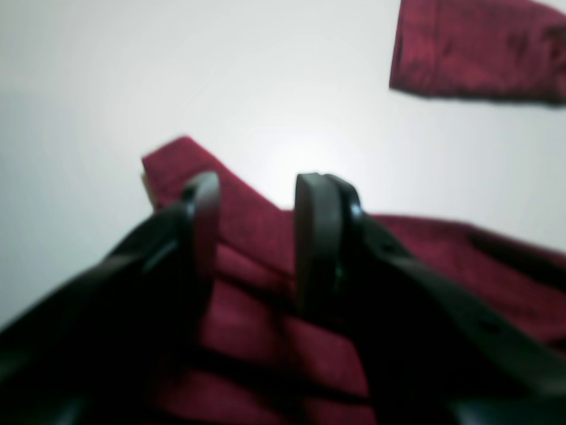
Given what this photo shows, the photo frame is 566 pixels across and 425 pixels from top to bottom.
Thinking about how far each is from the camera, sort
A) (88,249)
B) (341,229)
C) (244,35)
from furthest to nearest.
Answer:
(244,35) > (88,249) > (341,229)

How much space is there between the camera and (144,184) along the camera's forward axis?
0.565 feet

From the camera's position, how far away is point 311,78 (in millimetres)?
204

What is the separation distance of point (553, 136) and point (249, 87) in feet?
0.56

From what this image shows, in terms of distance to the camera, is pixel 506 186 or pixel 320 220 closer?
pixel 320 220

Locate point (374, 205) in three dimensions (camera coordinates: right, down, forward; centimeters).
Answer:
(4.5, -0.3, 17.3)

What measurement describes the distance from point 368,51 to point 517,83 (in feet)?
0.28

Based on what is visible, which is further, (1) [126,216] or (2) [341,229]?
(1) [126,216]

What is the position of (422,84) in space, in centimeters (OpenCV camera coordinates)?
(8.0, -7.3, 20.1)

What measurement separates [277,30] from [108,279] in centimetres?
20.4

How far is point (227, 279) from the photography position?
155 millimetres

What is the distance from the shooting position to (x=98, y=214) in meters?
0.17

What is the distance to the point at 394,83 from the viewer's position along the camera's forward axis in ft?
0.66

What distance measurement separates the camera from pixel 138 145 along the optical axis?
0.18 m

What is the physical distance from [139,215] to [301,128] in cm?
9.7

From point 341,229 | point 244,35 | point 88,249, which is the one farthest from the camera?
point 244,35

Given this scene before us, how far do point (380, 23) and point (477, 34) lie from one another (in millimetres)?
59

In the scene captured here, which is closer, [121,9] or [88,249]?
[88,249]

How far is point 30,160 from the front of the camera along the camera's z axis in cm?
17.7

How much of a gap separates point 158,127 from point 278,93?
0.07 metres

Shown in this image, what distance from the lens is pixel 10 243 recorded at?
0.16 meters

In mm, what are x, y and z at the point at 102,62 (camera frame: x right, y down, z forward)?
(-113, -94, 205)

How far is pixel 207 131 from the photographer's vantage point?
18.6cm
